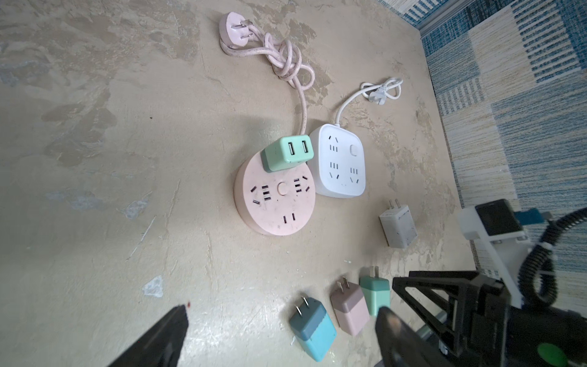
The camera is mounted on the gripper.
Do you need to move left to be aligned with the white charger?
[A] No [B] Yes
A
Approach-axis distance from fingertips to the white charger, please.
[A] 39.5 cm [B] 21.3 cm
B
